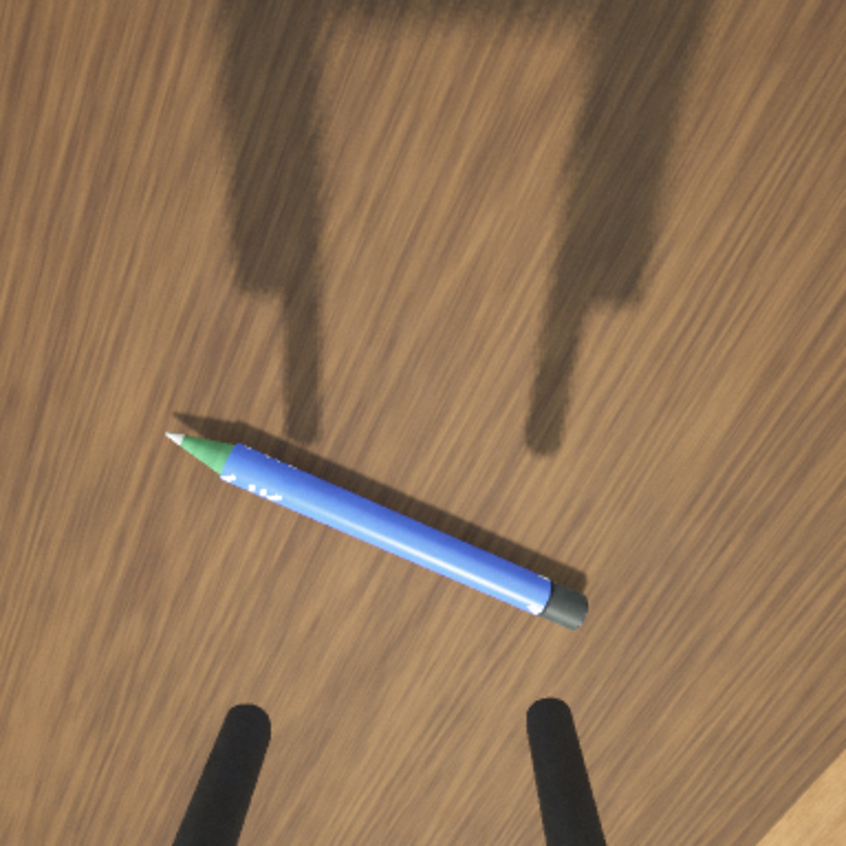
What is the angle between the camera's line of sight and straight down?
Around 21°
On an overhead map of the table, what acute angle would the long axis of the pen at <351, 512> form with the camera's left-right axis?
Around 24°
